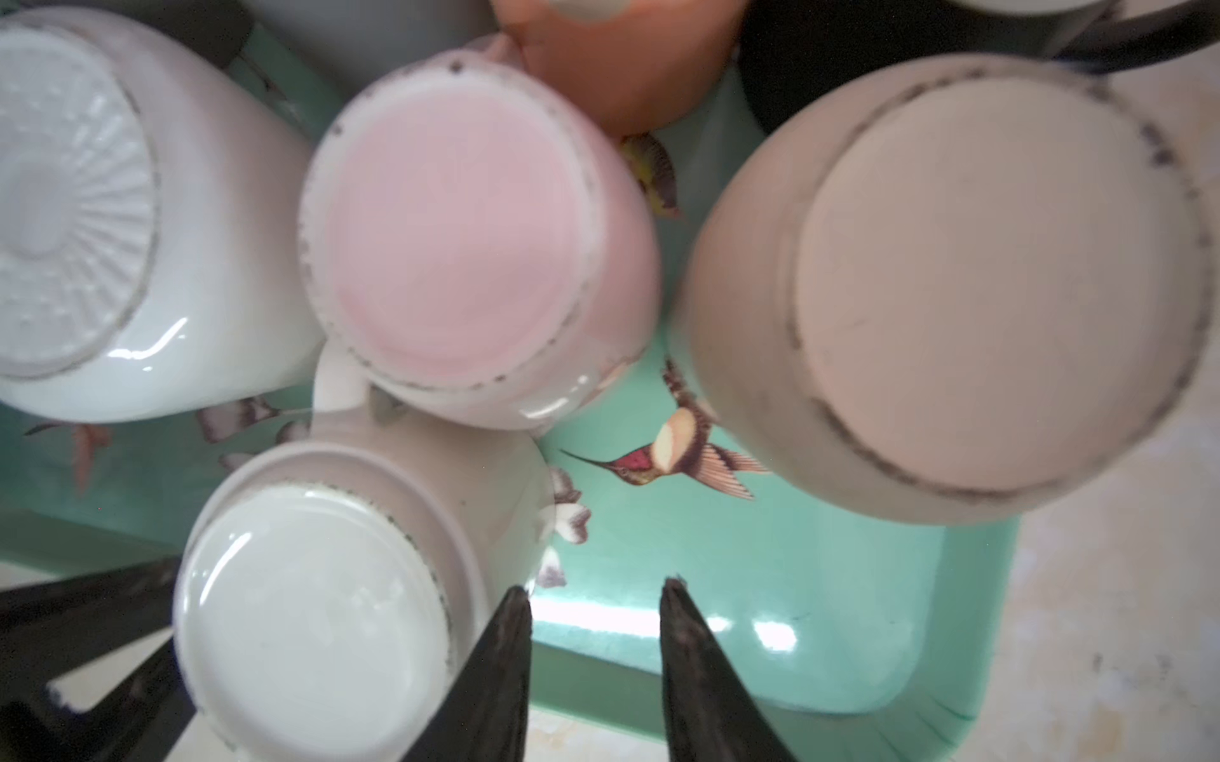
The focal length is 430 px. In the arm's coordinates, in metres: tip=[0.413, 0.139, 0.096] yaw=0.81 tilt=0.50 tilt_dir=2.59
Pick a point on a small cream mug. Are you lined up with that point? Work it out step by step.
Small cream mug: at (316, 607)
Spot straight below the gripper: (618, 505)
Offset right in the picture ≈ -0.063 m
Offset up in the picture ≈ -0.001 m
Picture right, in the arm's axes = (cos(yaw), sin(yaw)) = (cos(0.81), sin(0.81)) = (0.689, 0.724)
Picture up, in the arm's axes = (-sin(yaw), cos(yaw)) = (-0.724, 0.689)
Move = offset right × picture right + offset up × picture up = -0.063 × (0.689, 0.724) + (-0.001) × (-0.724, 0.689) = (-0.043, -0.046) m
Target = tip + move = (0.413, 0.139) + (-0.043, -0.046) = (0.370, 0.093) m
Length of the move = √((-0.043)² + (-0.046)²) = 0.063 m
Lined up (within 0.02 m)? 0.063 ≥ 0.02, so no
